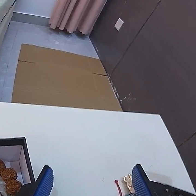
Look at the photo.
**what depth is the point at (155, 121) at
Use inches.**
15.3 inches

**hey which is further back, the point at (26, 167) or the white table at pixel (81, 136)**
the white table at pixel (81, 136)

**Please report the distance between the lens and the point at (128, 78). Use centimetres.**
112.1 centimetres

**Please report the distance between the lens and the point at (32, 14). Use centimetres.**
143.4 centimetres

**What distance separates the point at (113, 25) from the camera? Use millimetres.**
1361 millimetres

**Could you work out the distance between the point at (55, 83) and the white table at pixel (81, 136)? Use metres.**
0.802 metres

